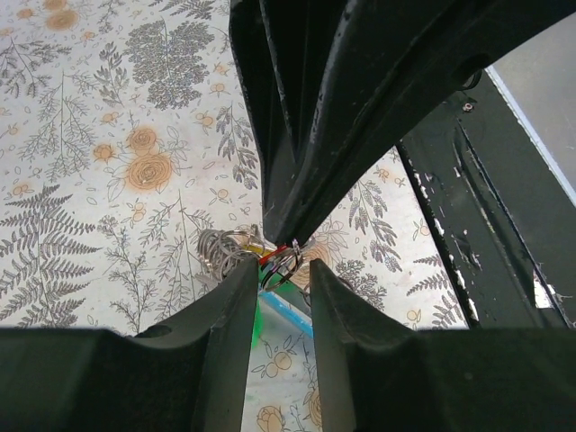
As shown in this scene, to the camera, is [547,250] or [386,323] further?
[547,250]

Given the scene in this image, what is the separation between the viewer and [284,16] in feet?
0.310

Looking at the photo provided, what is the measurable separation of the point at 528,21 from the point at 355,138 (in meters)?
0.042

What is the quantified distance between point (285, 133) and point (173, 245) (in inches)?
8.34

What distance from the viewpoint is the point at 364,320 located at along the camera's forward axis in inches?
3.25

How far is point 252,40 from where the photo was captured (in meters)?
0.110

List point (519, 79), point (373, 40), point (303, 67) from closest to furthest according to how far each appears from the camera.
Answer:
point (373, 40) < point (303, 67) < point (519, 79)

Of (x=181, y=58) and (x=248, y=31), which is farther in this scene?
(x=181, y=58)

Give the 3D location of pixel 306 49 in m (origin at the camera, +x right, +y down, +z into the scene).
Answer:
(0.004, -0.047, 0.096)

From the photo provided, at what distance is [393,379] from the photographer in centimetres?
4.3

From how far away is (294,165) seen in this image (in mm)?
105

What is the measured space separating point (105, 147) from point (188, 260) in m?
0.155

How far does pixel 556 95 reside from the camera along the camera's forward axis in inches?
13.70

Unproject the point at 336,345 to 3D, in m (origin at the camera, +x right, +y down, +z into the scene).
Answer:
(0.009, 0.025, 0.069)

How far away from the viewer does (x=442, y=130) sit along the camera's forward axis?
1.094 ft

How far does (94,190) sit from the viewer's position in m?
0.320

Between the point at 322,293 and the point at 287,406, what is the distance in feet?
0.553
